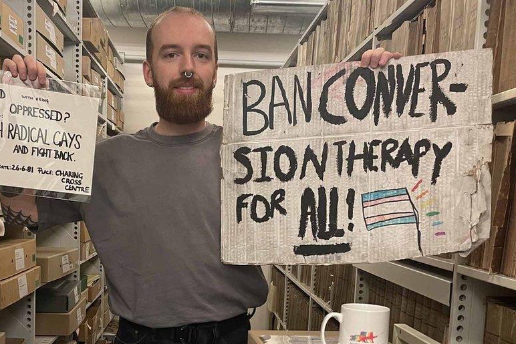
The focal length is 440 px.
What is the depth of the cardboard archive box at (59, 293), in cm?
216.6
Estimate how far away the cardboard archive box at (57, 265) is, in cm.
215.6
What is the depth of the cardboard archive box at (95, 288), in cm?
294.7
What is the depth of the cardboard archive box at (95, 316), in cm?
293.8
